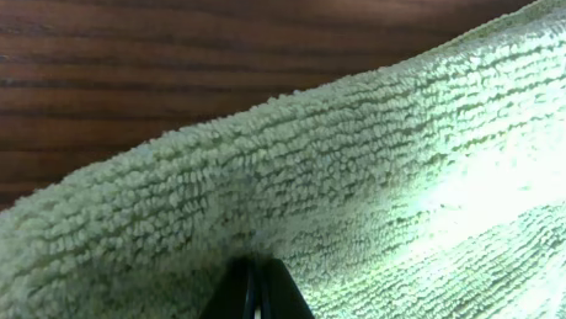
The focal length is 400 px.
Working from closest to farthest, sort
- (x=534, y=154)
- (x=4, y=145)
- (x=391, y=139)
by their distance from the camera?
(x=4, y=145) < (x=391, y=139) < (x=534, y=154)

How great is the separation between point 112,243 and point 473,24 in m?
0.12

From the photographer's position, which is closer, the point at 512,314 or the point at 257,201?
the point at 257,201

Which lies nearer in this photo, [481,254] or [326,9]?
[326,9]

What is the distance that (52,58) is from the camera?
0.08 m

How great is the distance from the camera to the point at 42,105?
0.08 meters

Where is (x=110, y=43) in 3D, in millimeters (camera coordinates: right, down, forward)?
(-37, -25, 81)

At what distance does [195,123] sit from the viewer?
0.297 feet

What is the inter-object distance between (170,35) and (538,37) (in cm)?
10.4

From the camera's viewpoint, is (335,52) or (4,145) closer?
(4,145)

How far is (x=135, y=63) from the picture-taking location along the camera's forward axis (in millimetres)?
84

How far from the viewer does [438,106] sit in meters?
0.10

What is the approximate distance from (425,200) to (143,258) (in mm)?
71

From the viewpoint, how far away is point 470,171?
0.370 feet

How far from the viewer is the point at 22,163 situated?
7.6cm

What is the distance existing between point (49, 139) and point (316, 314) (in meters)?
0.07

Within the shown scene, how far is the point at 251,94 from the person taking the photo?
0.10 m

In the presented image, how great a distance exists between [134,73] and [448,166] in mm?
82

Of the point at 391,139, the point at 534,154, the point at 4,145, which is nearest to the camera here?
the point at 4,145

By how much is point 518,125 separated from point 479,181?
0.82 inches

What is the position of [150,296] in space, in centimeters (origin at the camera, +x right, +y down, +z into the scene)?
(-2.8, 2.8, 8.3)

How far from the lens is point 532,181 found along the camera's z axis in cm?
13.0

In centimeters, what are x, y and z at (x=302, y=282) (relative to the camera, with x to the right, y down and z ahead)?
(0.4, 3.0, 9.9)
